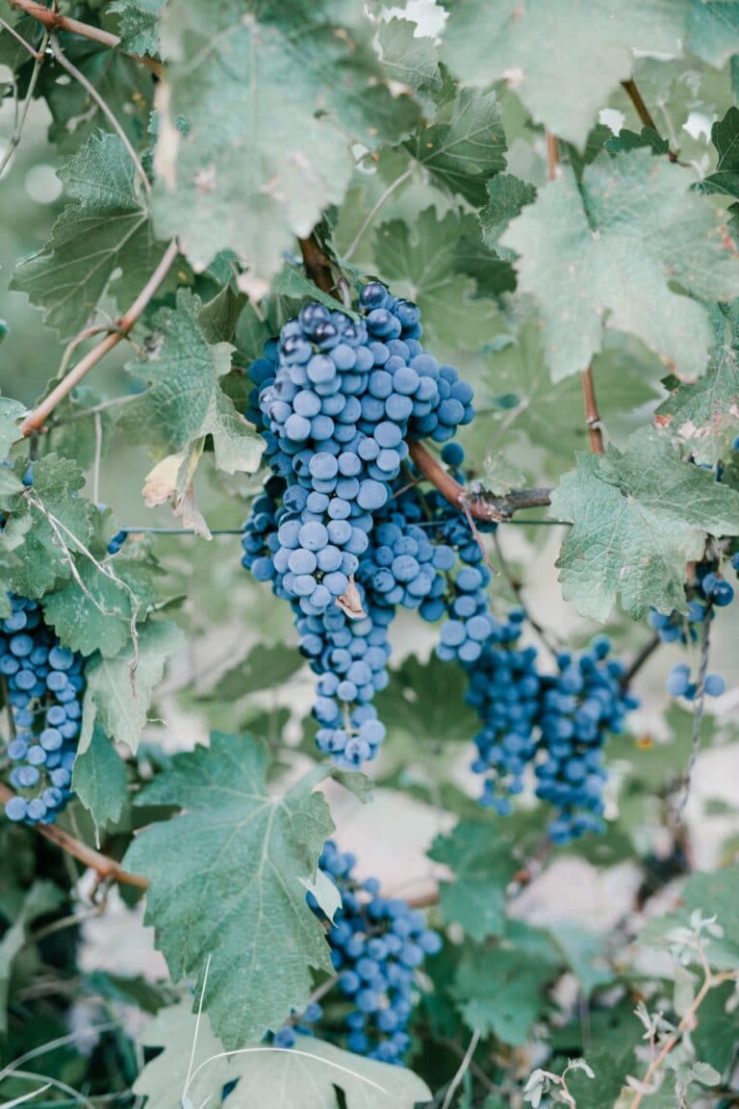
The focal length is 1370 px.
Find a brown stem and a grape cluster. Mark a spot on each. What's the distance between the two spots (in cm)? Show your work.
Brown stem: pixel (102, 348), depth ≈ 55.0 cm
Grape cluster: pixel (348, 495), depth ≈ 51.8 cm
Offset in the image plane ≈ 11.6 cm
Depth offset = 55.0 - 51.8 = 3.2 cm
Straight-line distance = √(offset in the image plane² + depth offset²) = √(11.6² + 3.2²) = 12.0 cm
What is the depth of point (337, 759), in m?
0.564
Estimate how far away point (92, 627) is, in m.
0.549
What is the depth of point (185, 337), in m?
0.533
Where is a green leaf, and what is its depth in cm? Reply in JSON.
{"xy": [225, 902], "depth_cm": 55.6}
